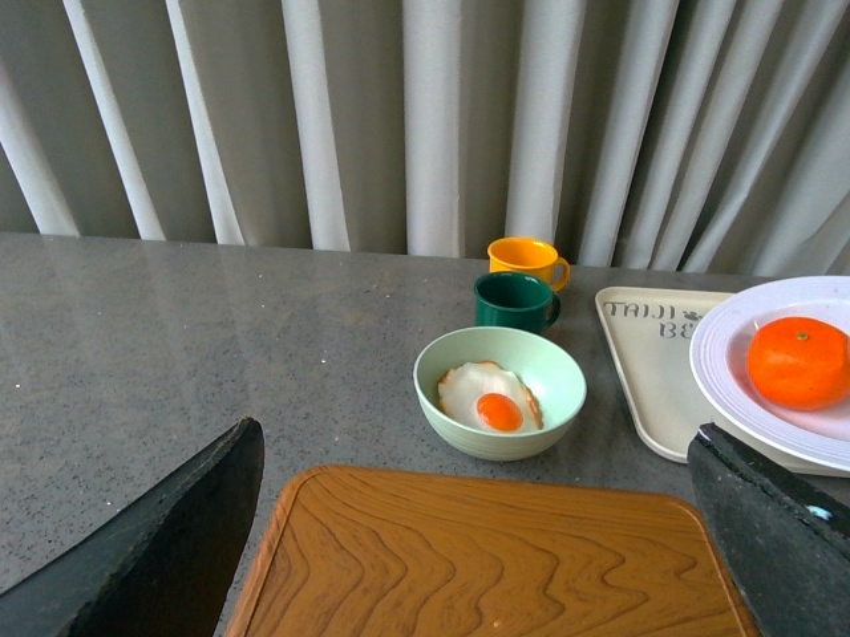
From the jaws, how far left or right is the white ridged plate at column 816, row 437 (inches)?
=> For the white ridged plate at column 816, row 437: 11.1 inches right.
For the next grasp on the orange at column 798, row 357, shift left or shift right?
=> My answer: right.
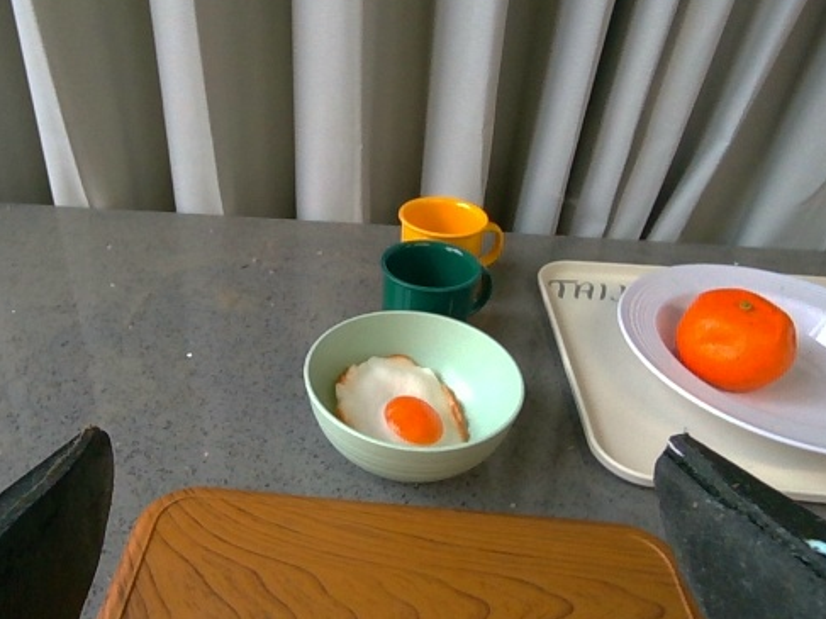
From the jaws, how far left or right is the orange at column 735, row 338 (inches)?
=> For the orange at column 735, row 338: 10.8 inches right.
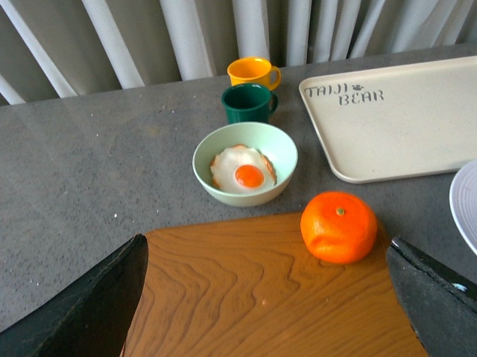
From the jaws, how far left or right is the orange at column 338, row 224 (inches)?
=> For the orange at column 338, row 224: 3.4 inches right.
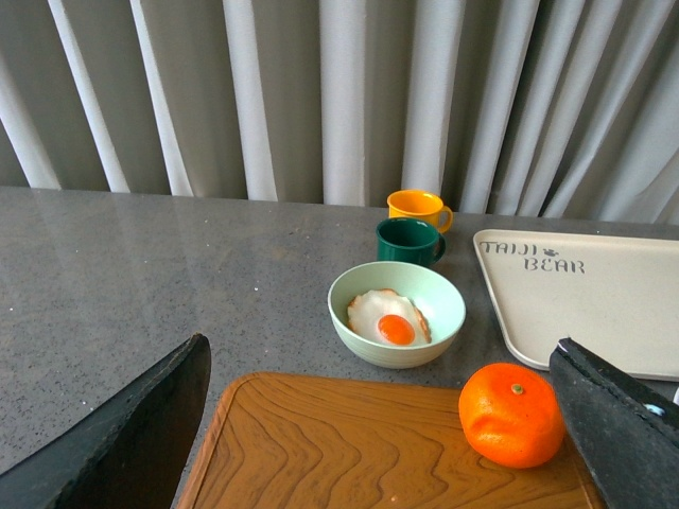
From the jaws, how far left or right is the orange at column 510, row 414 (inches)?
=> For the orange at column 510, row 414: 4.3 inches right.
